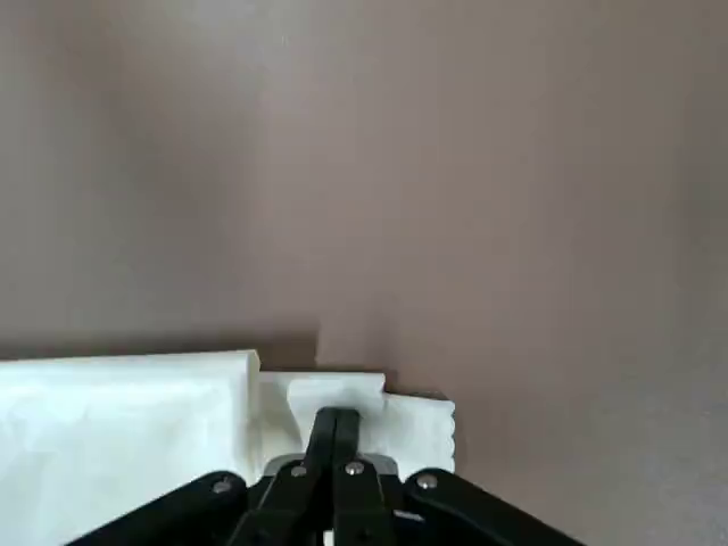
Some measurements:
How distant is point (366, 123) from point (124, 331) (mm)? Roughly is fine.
roughly 120 millimeters
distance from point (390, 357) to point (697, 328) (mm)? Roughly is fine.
roughly 99 millimeters
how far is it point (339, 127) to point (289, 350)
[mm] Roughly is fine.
roughly 83 millimeters
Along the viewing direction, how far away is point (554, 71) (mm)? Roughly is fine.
roughly 153 millimeters
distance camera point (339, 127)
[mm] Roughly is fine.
roughly 161 millimeters
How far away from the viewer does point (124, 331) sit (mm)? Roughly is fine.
roughly 166 millimeters
